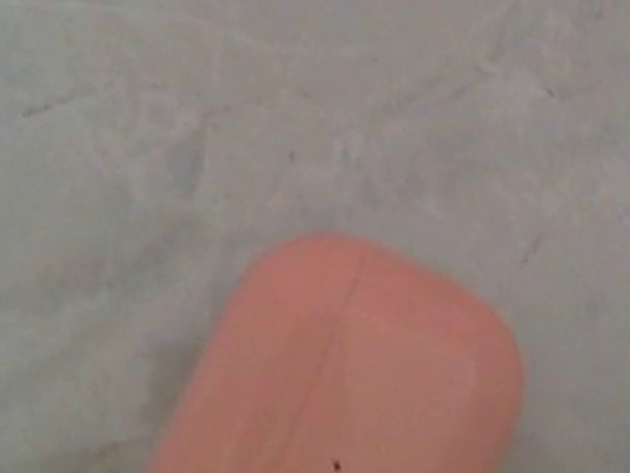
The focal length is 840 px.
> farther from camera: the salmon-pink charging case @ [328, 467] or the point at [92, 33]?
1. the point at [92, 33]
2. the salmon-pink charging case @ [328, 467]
1.
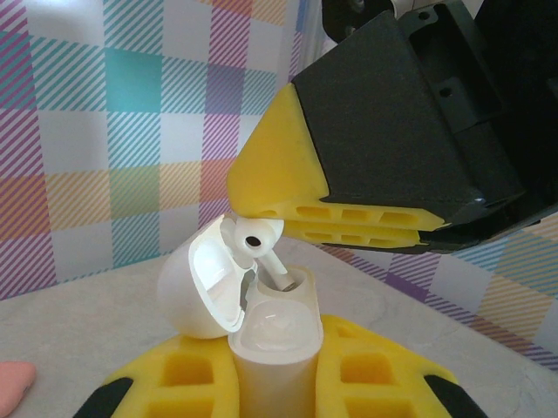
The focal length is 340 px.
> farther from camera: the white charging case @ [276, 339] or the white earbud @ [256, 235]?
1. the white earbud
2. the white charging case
1.
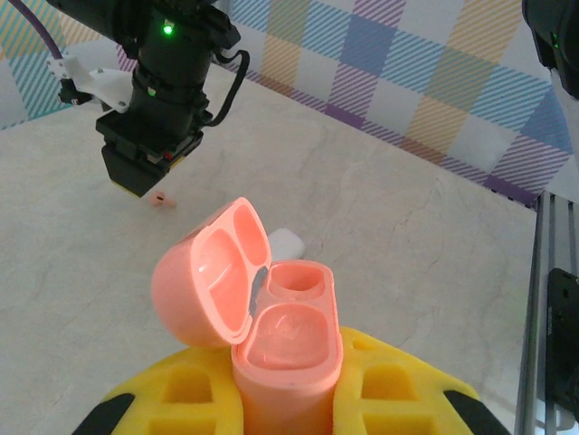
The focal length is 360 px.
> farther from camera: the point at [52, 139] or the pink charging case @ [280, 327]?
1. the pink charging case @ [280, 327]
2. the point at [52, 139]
2.
